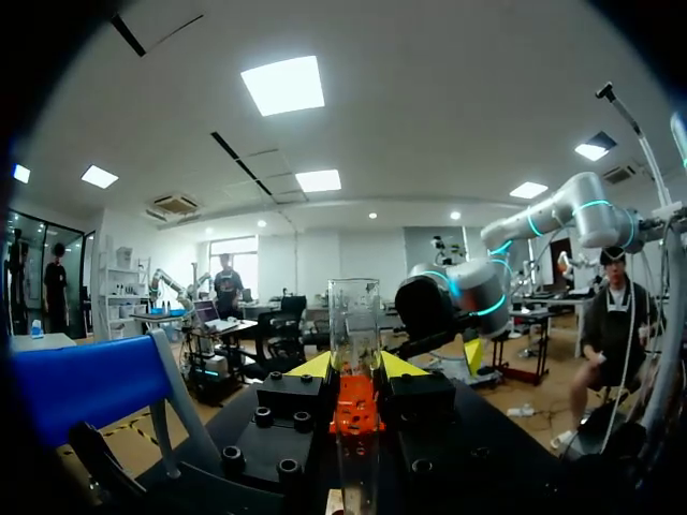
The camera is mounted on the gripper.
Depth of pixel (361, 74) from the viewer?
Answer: Looks like 1.296 metres.
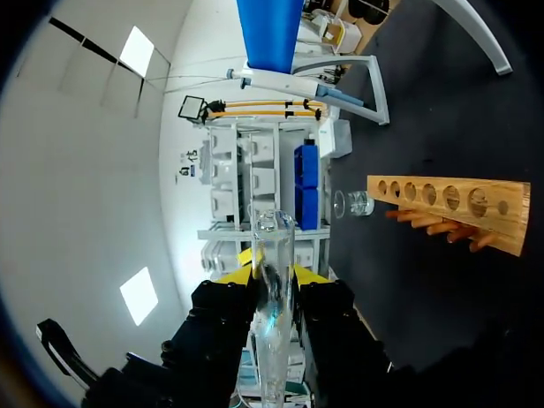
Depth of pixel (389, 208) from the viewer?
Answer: Looks like 0.325 metres.
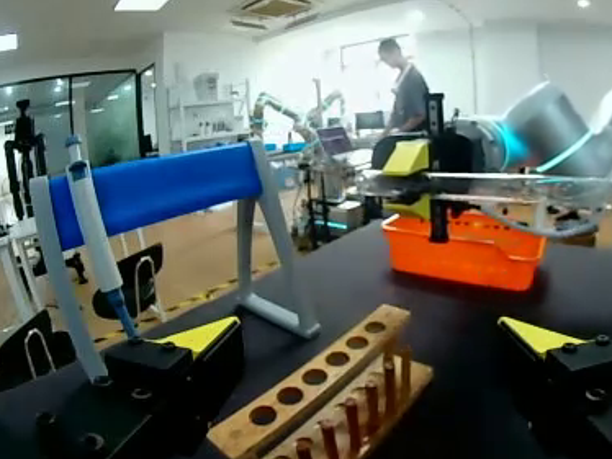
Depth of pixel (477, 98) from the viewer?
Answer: Looks like 4.508 metres.
